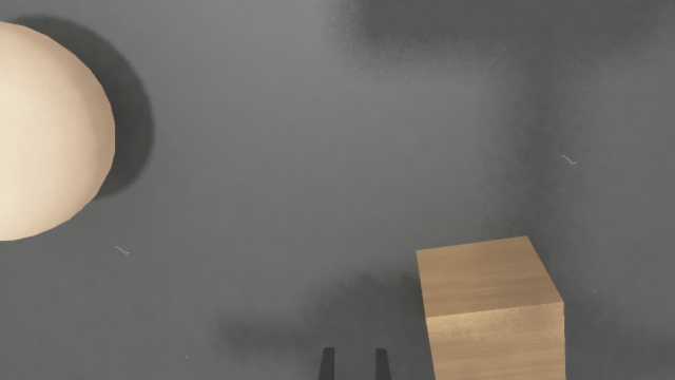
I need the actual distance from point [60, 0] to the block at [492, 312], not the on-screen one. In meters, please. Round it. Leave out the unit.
0.15

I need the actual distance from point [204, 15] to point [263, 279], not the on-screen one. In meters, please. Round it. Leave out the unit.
0.09

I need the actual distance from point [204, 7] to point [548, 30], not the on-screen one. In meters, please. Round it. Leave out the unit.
0.10

